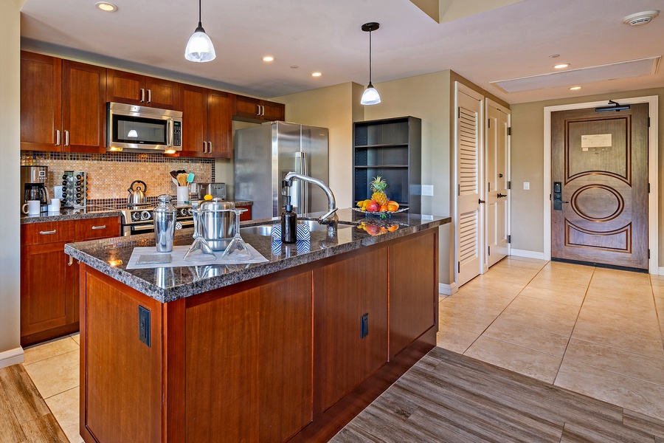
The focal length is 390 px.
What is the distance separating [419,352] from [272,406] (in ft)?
4.56

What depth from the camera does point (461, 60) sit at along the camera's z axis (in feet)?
12.0

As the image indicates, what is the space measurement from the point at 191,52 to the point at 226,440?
1693 mm

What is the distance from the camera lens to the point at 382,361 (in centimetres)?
224

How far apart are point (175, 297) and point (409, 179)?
131 inches

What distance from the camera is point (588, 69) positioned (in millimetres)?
3945

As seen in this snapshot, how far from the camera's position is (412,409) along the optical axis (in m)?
2.07

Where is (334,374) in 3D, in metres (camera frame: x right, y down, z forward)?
(0.01, 0.74, 1.87)

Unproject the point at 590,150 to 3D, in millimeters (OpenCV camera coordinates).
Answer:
(3538, -964, 5273)

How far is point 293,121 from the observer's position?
5055 mm

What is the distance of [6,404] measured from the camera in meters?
2.08

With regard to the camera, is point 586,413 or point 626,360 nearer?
point 586,413

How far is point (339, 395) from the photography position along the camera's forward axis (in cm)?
191

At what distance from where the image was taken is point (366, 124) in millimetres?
4465

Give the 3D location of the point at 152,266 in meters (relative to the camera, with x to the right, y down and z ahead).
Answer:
(-0.60, 0.15, 1.28)

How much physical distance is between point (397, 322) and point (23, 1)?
10.3 feet

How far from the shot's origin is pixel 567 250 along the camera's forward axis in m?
5.56

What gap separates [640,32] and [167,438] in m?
3.95

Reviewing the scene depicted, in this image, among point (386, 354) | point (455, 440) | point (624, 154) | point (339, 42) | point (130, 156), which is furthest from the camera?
point (624, 154)

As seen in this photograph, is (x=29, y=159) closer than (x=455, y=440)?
No

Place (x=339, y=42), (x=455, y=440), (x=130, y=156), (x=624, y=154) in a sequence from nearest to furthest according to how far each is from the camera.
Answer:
(x=455, y=440) < (x=339, y=42) < (x=130, y=156) < (x=624, y=154)

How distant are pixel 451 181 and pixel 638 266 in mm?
3068

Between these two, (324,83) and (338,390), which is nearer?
(338,390)
